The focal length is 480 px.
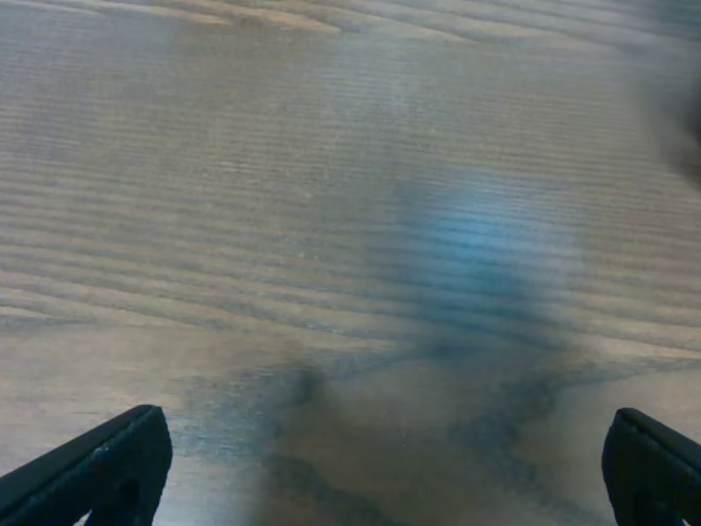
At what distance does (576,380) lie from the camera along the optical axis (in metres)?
0.18

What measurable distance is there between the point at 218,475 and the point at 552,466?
0.12 metres

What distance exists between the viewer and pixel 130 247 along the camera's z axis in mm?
206

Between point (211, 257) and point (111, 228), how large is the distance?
4.7cm

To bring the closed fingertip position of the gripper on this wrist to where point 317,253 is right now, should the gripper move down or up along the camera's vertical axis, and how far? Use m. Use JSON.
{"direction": "up", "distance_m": 0.038}

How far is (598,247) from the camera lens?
0.20 m

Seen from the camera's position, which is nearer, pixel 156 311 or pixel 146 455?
pixel 146 455

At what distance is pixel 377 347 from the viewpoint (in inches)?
7.28

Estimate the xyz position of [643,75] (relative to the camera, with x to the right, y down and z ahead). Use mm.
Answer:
(164, -105, 254)

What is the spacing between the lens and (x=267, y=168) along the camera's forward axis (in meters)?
0.23

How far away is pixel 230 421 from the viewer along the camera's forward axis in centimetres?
17.3

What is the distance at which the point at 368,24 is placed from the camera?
0.892 ft

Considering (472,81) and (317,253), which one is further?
(472,81)

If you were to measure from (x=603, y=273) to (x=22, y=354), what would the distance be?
0.773 ft

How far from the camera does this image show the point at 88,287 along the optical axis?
198mm

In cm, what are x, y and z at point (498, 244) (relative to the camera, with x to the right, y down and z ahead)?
(6.5, -0.8, 20.5)

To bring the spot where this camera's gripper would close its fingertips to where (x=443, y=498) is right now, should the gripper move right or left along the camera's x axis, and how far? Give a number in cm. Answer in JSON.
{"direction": "right", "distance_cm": 2.6}

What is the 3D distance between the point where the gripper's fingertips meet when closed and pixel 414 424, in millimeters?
83

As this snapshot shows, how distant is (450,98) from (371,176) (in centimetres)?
6.6

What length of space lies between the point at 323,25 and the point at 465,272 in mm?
169

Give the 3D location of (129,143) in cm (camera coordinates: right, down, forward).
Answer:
(-10.5, -5.7, 23.2)

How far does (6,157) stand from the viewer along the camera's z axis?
22.9 centimetres

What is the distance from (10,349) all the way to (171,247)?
6.9cm

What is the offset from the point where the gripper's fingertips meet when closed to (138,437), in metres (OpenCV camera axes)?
(-0.044, -0.003, -0.008)

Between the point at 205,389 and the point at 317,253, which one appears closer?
the point at 205,389

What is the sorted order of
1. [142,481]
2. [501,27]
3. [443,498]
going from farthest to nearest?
[501,27], [443,498], [142,481]

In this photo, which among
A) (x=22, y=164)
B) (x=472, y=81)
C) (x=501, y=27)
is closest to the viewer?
(x=22, y=164)
